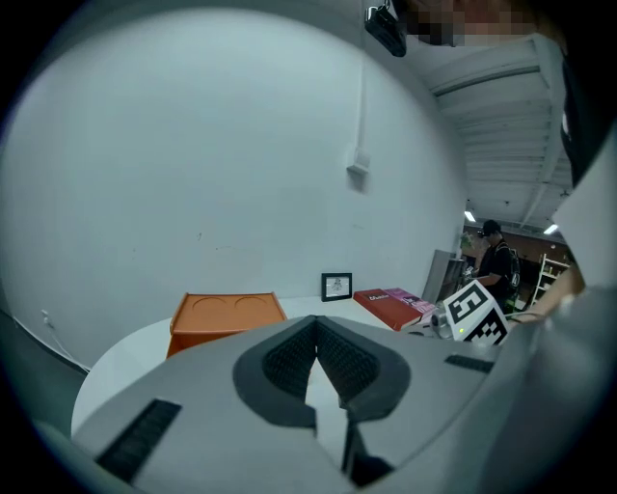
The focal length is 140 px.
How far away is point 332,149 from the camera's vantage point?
0.50 metres

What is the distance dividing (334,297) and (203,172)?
648 millimetres

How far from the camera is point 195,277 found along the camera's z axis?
39.9 centimetres

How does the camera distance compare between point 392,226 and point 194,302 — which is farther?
point 392,226

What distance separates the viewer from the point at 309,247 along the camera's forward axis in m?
0.54

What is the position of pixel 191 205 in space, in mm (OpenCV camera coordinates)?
(-359, -126, 361)

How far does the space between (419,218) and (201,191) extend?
113.5cm

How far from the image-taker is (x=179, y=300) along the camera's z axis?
38.5 centimetres

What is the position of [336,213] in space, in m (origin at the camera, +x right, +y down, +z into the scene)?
(0.106, -0.129, 0.558)

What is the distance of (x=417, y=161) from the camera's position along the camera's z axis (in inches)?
28.21

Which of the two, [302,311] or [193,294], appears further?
[302,311]

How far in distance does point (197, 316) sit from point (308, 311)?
0.34 meters

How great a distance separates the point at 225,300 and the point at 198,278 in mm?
164

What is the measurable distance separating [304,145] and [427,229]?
3.256 feet

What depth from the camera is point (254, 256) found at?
0.47 metres

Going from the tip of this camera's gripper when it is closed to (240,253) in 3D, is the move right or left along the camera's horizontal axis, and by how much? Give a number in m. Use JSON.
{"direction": "left", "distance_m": 0.235}

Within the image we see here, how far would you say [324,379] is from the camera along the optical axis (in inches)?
9.31

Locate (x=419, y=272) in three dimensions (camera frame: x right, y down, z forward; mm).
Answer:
(832, 198, 942)

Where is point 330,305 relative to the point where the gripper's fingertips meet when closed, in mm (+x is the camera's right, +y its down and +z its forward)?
(71, 178, 434)

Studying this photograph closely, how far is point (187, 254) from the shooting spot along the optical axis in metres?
0.38

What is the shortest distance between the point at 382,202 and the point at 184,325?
0.82m

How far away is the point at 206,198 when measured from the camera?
376mm

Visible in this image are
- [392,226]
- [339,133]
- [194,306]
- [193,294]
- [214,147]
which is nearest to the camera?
[194,306]

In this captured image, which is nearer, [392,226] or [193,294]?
[193,294]

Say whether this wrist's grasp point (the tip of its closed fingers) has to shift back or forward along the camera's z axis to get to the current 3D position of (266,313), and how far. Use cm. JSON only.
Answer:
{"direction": "forward", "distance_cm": 21.9}

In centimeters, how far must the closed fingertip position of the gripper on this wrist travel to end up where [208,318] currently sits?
29.0

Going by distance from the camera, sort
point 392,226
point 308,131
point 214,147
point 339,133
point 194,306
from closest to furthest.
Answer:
point 194,306 < point 214,147 < point 308,131 < point 339,133 < point 392,226
